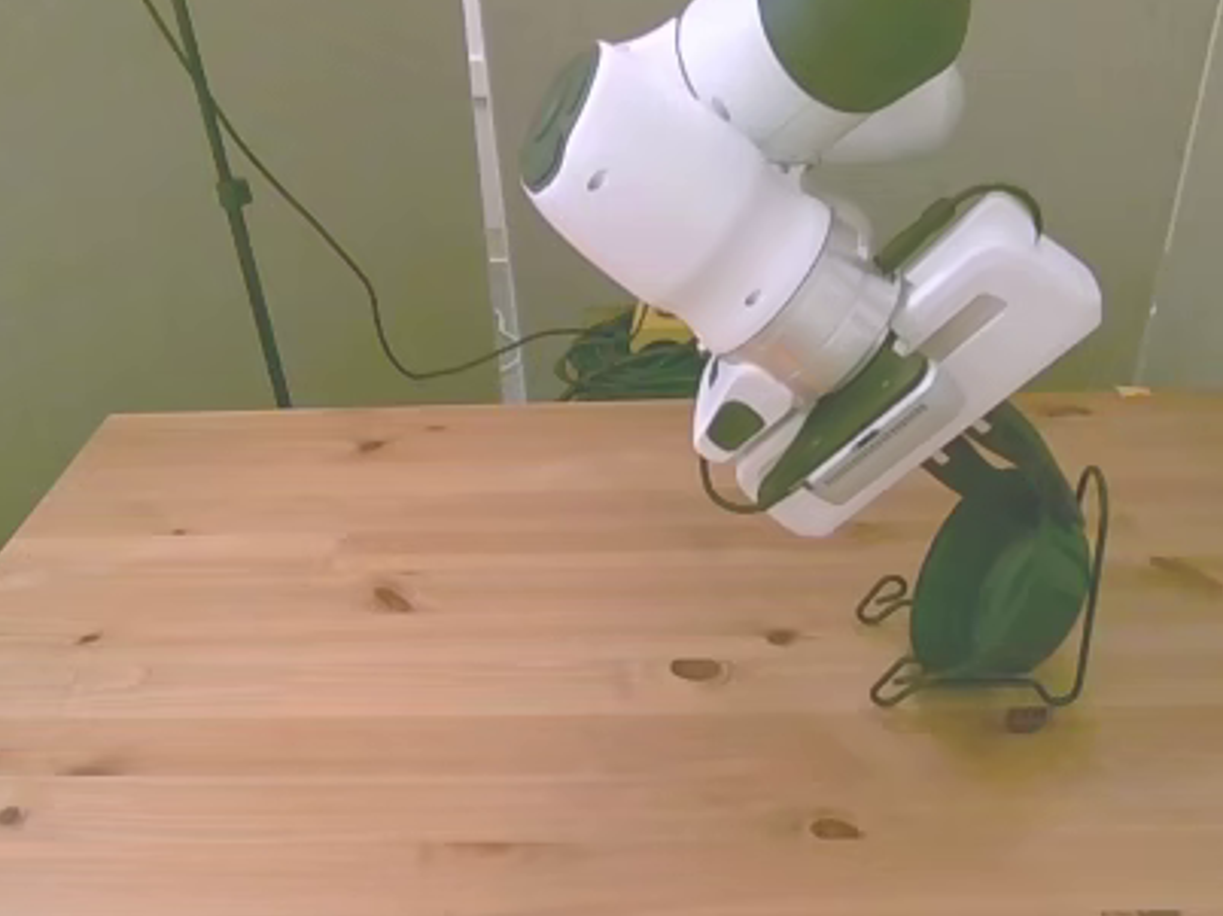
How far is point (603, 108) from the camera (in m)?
0.50
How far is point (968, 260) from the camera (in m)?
0.53
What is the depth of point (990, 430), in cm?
59.9
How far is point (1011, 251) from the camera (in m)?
0.53
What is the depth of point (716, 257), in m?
0.52
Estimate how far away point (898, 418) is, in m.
0.59
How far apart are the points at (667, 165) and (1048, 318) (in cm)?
18.8
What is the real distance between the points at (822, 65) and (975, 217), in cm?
9.8
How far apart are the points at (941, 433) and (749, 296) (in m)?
0.13
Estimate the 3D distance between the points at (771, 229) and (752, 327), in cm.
4.3
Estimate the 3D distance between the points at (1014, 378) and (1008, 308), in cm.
3.9
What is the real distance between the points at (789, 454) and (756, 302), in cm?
11.0
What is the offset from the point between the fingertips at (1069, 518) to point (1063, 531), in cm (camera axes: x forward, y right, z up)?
-0.8, -0.6, -0.6
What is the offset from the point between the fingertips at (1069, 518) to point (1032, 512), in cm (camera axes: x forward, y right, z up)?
-1.3, -2.4, 0.3
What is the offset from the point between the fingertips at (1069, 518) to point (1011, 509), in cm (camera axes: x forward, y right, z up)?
-1.3, -3.5, 0.5
